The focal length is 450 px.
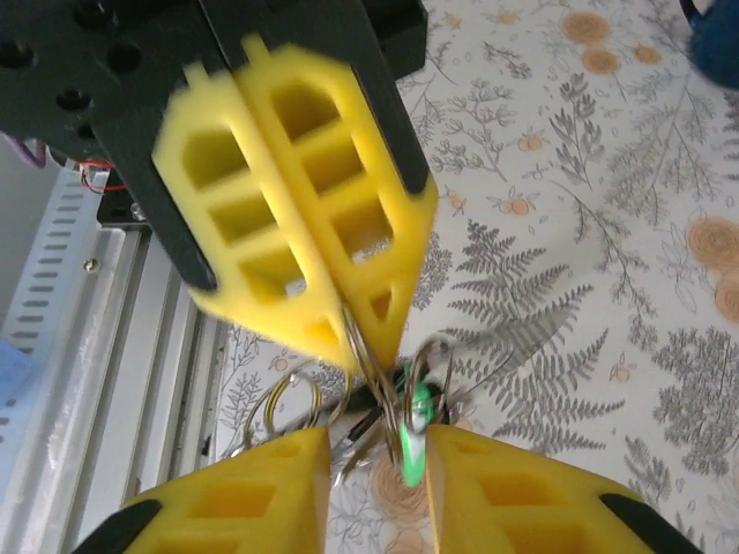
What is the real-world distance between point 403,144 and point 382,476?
213 mm

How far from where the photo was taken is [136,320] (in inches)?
11.67

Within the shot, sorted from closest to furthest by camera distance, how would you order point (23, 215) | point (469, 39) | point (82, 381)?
point (82, 381)
point (23, 215)
point (469, 39)

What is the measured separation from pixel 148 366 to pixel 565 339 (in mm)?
260

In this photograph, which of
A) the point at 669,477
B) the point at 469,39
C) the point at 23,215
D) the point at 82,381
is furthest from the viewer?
the point at 469,39

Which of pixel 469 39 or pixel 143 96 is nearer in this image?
pixel 143 96

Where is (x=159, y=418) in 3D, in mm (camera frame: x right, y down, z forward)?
(-129, 86, 271)

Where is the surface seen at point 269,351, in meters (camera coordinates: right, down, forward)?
(-0.065, 0.047, 0.282)

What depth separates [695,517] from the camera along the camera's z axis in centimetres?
23.1

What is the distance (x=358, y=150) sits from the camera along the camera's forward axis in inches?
3.26

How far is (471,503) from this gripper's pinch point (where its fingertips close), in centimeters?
3.3

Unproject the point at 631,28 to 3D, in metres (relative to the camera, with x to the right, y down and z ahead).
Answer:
(0.219, -0.211, 0.379)

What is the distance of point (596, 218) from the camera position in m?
0.306

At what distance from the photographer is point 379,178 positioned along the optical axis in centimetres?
8.4

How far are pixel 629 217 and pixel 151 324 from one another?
32.8cm

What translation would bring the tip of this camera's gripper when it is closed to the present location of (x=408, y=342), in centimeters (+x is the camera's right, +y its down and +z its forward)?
(2.1, 0.5, 18.6)

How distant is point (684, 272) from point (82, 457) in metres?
0.386

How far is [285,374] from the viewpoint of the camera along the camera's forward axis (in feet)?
0.901

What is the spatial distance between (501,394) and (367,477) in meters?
0.090

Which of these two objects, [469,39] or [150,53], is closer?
[150,53]

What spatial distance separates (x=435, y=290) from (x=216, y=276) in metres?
0.219

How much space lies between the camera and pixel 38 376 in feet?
0.929

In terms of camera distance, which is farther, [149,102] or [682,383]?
[682,383]

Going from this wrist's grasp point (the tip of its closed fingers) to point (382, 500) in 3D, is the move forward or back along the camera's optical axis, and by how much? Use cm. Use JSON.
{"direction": "forward", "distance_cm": 15.0}

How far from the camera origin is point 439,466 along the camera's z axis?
7.8 cm

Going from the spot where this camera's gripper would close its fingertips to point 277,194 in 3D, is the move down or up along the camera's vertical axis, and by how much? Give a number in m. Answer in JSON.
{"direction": "up", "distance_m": 0.050}

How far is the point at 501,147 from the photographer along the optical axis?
33.6 centimetres
